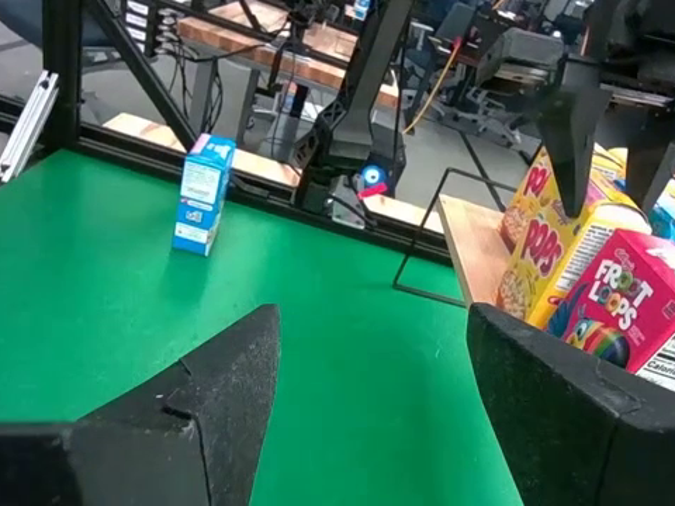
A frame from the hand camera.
> Say the depth of the surface at (505, 420).
Approximately 8.9 cm.
> Say the depth of the surface at (585, 62).
Approximately 25.8 cm.
> Say the depth of the surface at (86, 340).
Approximately 40.0 cm.
> Say the depth of the surface at (332, 236).
Approximately 67.8 cm.
> Say the depth of the surface at (634, 416).
Approximately 5.9 cm.
> Say the depth of the surface at (533, 399).
Approximately 7.8 cm.
